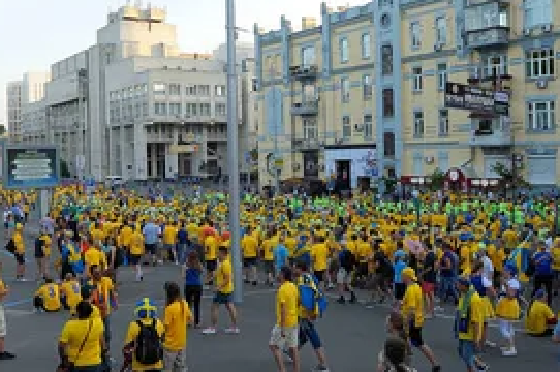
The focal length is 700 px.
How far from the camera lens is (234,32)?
15.7 metres

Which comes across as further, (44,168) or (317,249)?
(44,168)

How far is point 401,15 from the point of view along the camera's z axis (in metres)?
44.9

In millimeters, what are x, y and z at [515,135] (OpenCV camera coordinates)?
(13033, -2867, 39500)

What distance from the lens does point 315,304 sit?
1020cm

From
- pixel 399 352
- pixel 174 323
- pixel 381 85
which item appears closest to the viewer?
pixel 399 352

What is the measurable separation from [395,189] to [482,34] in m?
10.8

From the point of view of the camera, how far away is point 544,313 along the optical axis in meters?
12.7

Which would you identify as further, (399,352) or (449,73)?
(449,73)

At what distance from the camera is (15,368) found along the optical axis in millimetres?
10356

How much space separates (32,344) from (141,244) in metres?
7.16

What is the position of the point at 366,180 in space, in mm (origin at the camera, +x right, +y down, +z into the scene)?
(5803, -405, 47651)

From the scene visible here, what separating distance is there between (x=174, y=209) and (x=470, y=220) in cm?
1175

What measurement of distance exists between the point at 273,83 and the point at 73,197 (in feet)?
66.7

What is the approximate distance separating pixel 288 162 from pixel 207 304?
127 feet

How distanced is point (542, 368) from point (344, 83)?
1579 inches

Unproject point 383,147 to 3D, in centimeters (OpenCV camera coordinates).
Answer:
(682, -260, 4692)

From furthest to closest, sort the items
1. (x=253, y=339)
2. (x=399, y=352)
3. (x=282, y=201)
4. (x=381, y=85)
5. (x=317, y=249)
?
(x=381, y=85) → (x=282, y=201) → (x=317, y=249) → (x=253, y=339) → (x=399, y=352)

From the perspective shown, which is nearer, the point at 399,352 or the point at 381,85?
the point at 399,352

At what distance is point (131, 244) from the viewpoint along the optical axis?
19008mm

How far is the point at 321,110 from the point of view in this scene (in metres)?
51.3

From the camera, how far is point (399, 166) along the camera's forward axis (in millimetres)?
45738

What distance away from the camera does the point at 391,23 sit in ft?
149
